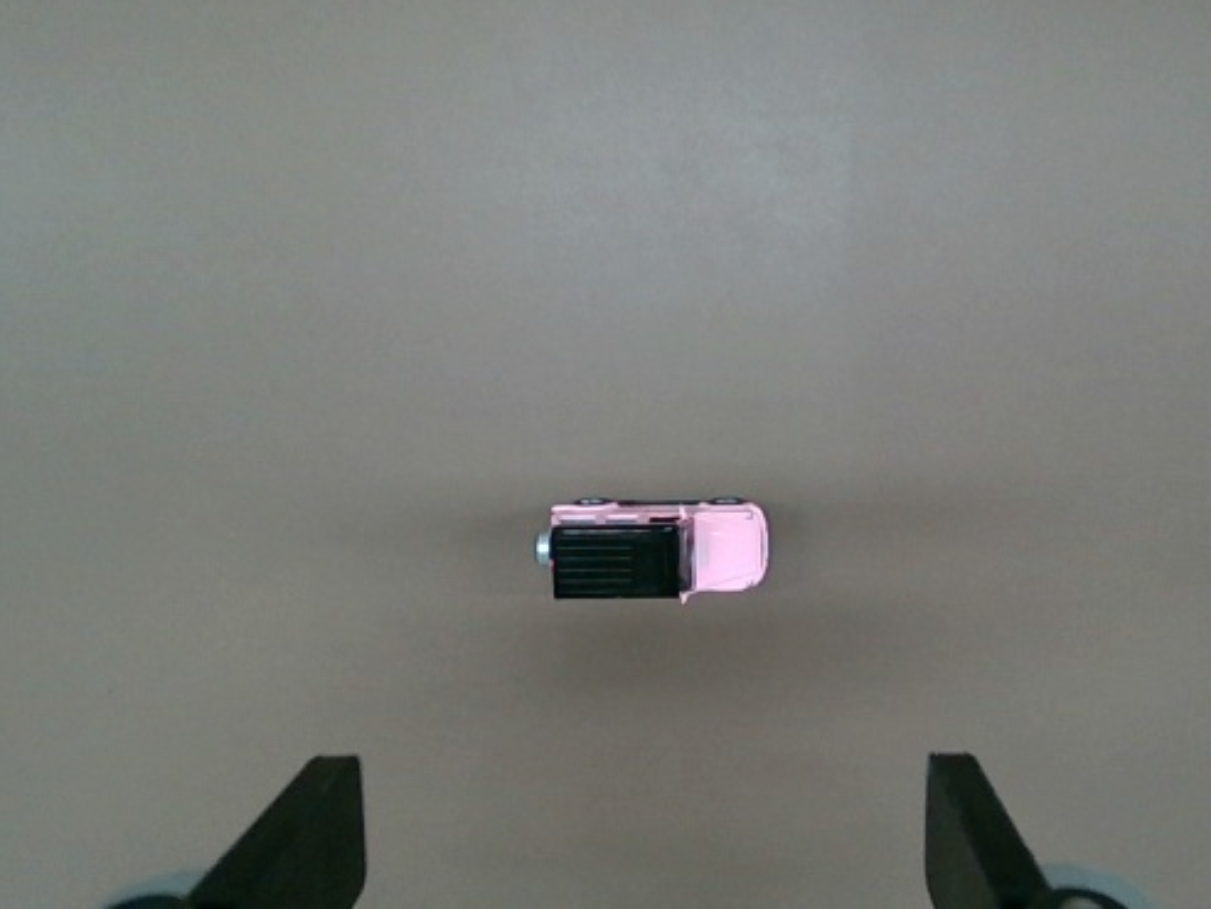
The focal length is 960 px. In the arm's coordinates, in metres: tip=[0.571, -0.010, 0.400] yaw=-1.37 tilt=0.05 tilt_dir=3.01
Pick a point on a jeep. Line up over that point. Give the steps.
Jeep: at (655, 553)
Spot straight below the gripper: (702, 422)
Error right in the picture ≈ -0.026 m
Error up in the picture ≈ -0.065 m
Picture right, in the arm's axes = (cos(yaw), sin(yaw)) = (cos(-1.37), sin(-1.37)) = (0.199, -0.980)
Picture up, in the arm's axes = (-sin(yaw), cos(yaw)) = (0.980, 0.199)
Move = error right * picture right + error up * picture up = -0.026 * (0.199, -0.980) + (-0.065) * (0.980, 0.199) = (-0.069, 0.013) m
Target = tip + move = (0.571, -0.010) + (-0.069, 0.013) = (0.502, 0.003) m
Length of the move = sqrt((-0.069)^2 + 0.013^2) = 0.070 m
Lined up before moving (within 0.02 m)? 0.070 >= 0.02, so no
